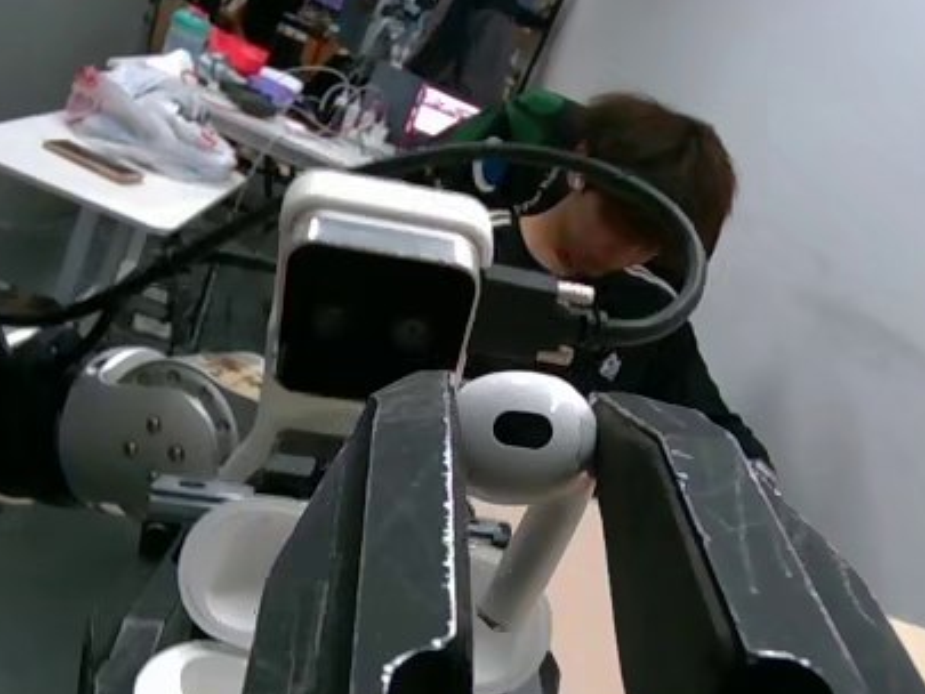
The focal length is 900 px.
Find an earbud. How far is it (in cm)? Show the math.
Pixel: (528, 428)
Edges: (526, 373), (526, 503)
Size in pixels = 503 − 373 = 130 px
True size ≈ 1.5 cm
Distance = focal length × true size / size in pixels = 900 × 1.5 / 130 = 10.4 cm
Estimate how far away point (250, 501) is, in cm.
18.3
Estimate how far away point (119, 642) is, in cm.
14.6
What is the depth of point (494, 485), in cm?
10.2
